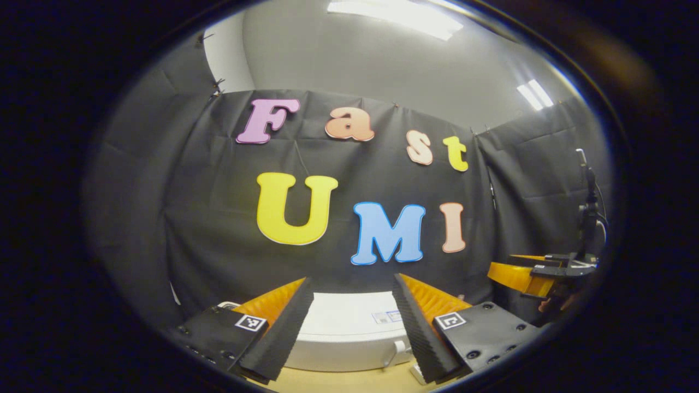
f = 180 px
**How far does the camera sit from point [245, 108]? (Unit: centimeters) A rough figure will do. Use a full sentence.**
From the viewpoint of this photo, point [245, 108] is 74 centimetres away.

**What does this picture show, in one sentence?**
It shows a gripper facing a white boxy object in front of a black curtain decorated with colorful letters reading "Fast UMI".

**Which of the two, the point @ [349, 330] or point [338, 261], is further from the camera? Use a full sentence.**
Seen from the camera, of the point @ [349, 330] and point [338, 261] the further one is point [338, 261].

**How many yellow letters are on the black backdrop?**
There are two yellow letters.

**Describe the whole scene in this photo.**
A fisheye view shows colorful letters spelling "Fast UMI" on a black cloth backdrop. Two gripper fingers with orange and black parts reach in from the bottom, with a white boxy object between them on a light wooden surface. Another orange and black device is visible at the right.

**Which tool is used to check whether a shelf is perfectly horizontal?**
A spirit level

